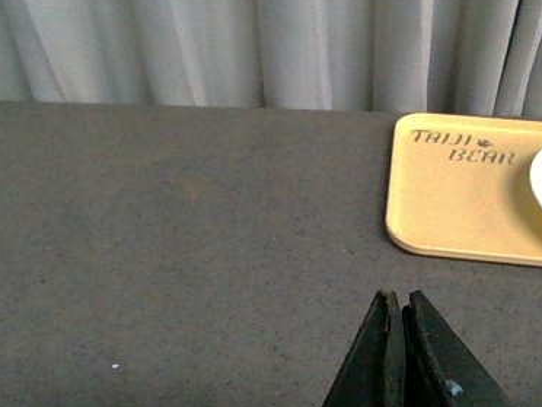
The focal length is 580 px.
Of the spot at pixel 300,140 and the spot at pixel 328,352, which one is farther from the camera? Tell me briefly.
The spot at pixel 300,140, I'd say.
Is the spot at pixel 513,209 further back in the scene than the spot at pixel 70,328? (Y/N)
Y
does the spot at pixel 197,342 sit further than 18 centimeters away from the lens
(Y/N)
Y
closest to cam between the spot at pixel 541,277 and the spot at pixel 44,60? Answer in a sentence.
The spot at pixel 541,277 is nearer.
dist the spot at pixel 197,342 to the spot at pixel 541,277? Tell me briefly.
Straight line: 26.4 centimeters.
